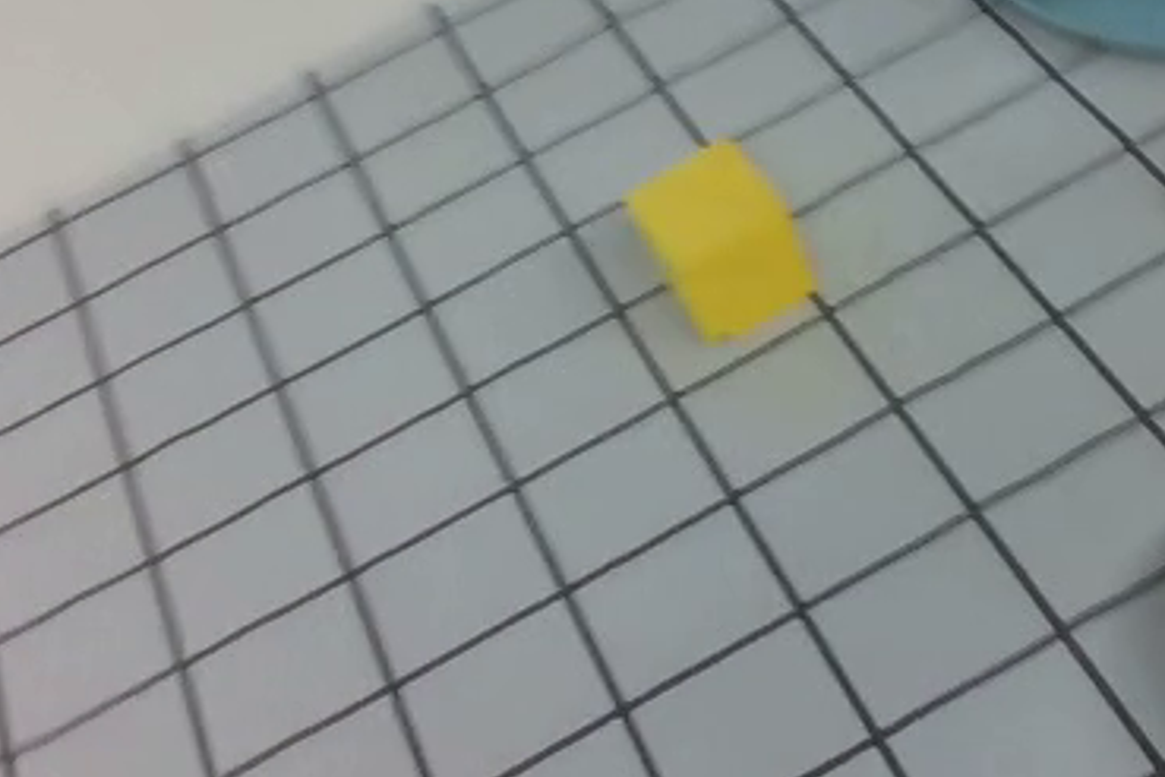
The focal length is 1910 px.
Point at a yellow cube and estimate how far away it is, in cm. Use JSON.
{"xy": [718, 222], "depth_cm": 51.2}
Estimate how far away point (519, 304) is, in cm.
56.5
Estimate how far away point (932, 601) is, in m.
0.456
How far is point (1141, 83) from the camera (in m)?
0.560
